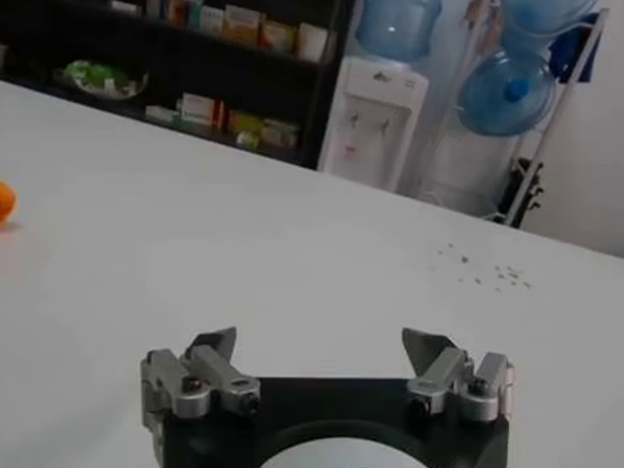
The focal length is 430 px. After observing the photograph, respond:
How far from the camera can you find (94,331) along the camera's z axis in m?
0.283

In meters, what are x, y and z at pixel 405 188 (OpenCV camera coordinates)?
(0.396, -0.194, 1.865)

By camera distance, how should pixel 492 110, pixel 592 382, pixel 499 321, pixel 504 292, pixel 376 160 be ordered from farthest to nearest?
pixel 376 160 → pixel 492 110 → pixel 504 292 → pixel 499 321 → pixel 592 382

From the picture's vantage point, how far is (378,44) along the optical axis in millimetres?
1489

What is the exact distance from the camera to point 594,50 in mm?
1354

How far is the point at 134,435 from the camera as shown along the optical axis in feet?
0.743

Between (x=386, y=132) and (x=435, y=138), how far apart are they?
0.399 metres

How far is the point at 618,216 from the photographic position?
1845 millimetres

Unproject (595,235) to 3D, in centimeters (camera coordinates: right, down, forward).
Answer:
(122.8, 0.9, 189.9)

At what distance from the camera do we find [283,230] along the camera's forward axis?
0.469m

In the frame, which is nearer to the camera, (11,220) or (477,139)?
(11,220)

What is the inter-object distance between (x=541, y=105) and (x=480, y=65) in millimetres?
245

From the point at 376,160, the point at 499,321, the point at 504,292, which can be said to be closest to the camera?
the point at 499,321

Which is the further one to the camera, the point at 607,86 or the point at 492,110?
the point at 607,86

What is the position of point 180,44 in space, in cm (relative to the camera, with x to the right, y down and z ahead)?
(-57.7, -82.9, 187.0)

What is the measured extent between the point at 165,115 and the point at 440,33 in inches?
45.40

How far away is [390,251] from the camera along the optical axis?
48.0 cm

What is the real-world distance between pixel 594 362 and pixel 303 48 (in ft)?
4.812

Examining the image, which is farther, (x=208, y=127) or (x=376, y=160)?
(x=208, y=127)

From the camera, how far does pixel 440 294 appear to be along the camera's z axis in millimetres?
425

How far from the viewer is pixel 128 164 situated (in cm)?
53.1

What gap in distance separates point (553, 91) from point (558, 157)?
0.513 meters

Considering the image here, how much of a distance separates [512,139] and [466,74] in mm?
475
